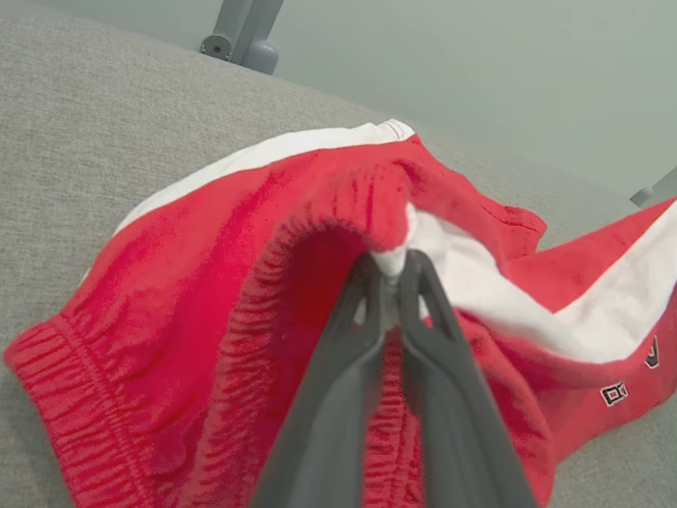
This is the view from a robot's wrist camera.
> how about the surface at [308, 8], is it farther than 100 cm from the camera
no
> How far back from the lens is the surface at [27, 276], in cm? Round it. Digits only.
17
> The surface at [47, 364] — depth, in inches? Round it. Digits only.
6
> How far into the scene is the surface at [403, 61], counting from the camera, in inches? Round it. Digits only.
27
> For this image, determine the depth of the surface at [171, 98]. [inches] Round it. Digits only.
11
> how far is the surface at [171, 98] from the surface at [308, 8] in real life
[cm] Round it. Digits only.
41
